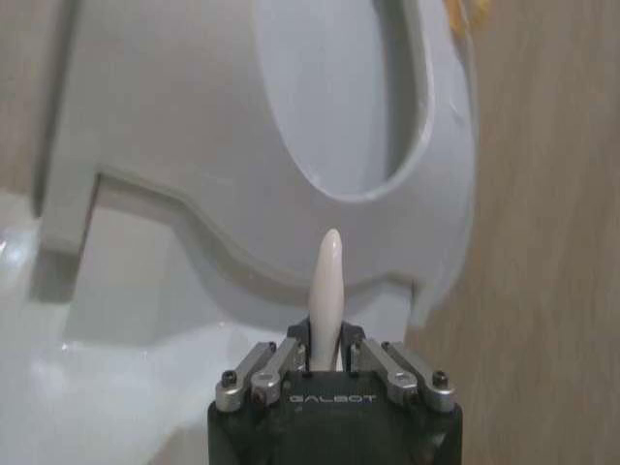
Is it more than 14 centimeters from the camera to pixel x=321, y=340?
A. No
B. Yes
B
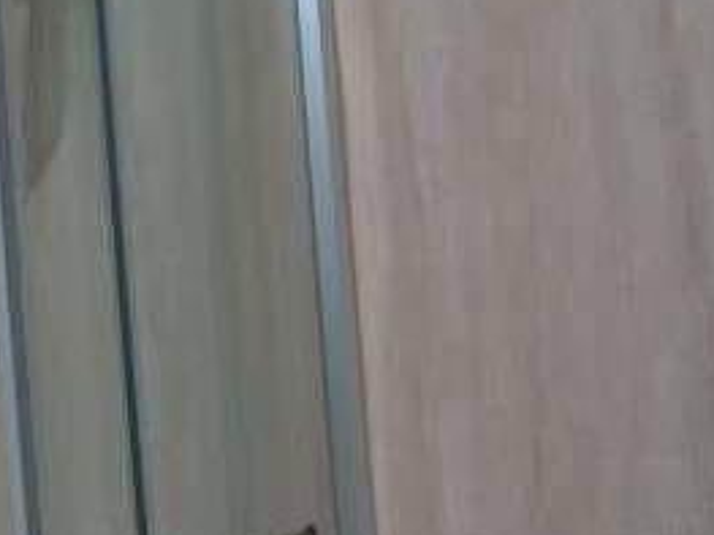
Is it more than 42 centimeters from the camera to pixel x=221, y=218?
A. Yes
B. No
A
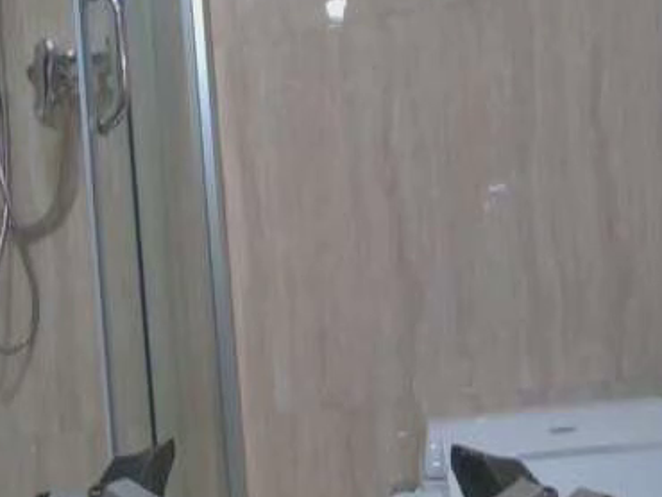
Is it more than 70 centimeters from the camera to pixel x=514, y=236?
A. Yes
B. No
A
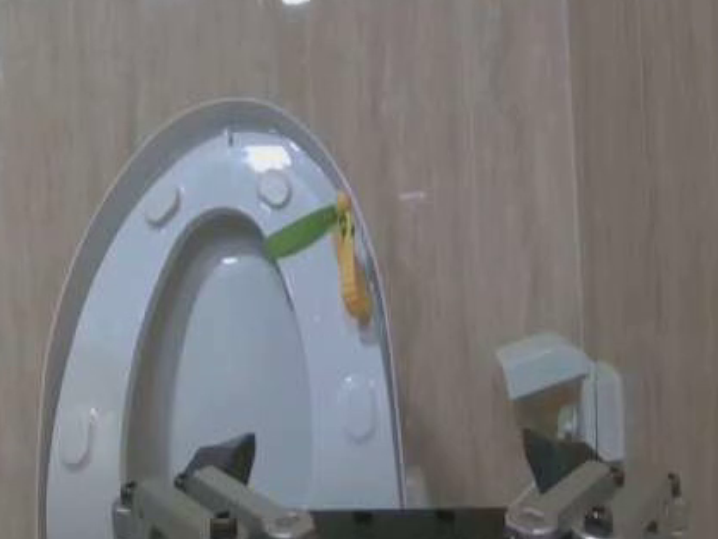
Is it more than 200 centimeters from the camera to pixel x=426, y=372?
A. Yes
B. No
B
